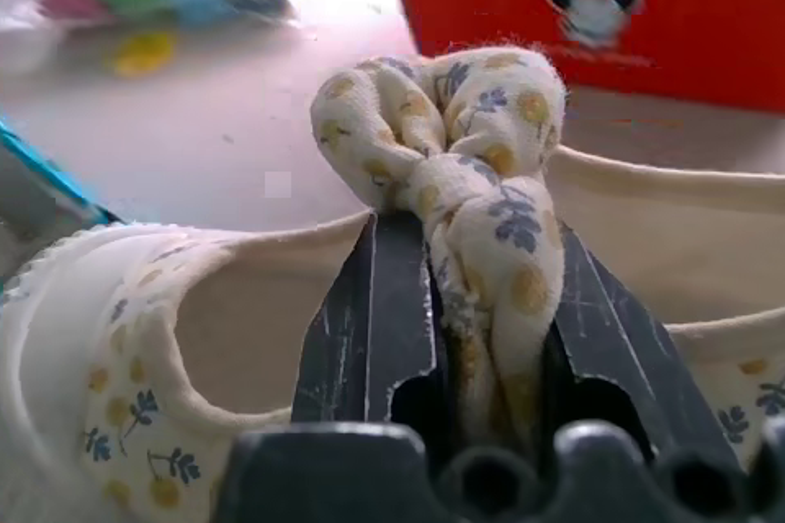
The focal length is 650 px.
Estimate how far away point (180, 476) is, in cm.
12.3
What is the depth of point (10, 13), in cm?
38.7
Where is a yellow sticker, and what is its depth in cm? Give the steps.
Pixel: (148, 51)
Edges: (116, 60), (174, 48)
Span in pixels = sqrt((174 - 116)**2 + (60 - 48)**2) = 59 px
True span ~ 3.5 cm
Depth = focal length * true span / span in pixels = 650 * 3.5 / 59 = 38.6 cm
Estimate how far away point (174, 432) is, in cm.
12.4
